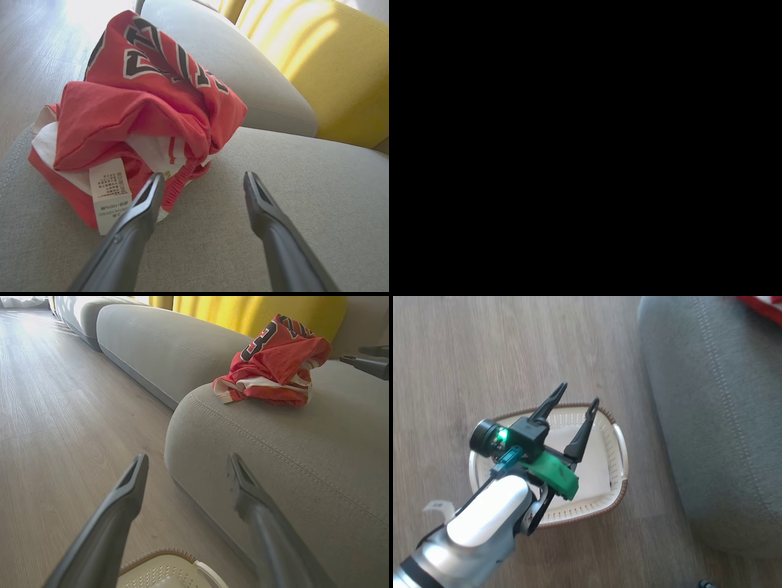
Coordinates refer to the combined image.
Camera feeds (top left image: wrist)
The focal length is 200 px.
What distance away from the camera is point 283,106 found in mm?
610

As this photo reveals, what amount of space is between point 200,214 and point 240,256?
0.058 meters

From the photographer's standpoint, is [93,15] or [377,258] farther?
[93,15]

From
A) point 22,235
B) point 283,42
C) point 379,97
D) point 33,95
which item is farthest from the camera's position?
point 283,42

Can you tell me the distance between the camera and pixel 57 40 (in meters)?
1.083

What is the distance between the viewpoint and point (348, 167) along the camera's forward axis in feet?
1.451

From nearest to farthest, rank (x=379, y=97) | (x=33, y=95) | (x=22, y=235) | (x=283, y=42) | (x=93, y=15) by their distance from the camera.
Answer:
(x=22, y=235) → (x=379, y=97) → (x=33, y=95) → (x=283, y=42) → (x=93, y=15)

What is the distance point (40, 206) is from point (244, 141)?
29.6 centimetres

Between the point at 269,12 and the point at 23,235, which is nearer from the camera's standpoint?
the point at 23,235

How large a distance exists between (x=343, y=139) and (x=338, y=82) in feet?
0.681

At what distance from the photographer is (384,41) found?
60.8 cm

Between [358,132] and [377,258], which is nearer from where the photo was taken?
[377,258]

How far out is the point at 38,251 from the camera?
0.170 meters

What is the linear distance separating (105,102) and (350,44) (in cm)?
88.9

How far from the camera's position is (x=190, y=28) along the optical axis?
2.548 ft

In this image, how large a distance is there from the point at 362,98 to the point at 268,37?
0.626 meters

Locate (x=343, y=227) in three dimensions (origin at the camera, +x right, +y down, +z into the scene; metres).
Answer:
(0.224, 0.123, 0.293)

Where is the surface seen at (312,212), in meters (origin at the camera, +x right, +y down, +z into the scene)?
(0.174, 0.098, 0.291)

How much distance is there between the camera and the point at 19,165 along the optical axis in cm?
23.2

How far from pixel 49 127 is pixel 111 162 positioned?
0.083 m

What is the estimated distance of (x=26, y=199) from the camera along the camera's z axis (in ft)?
0.657

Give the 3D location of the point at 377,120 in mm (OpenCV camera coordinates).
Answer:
(634, -87, 664)

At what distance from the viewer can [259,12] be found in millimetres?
1167
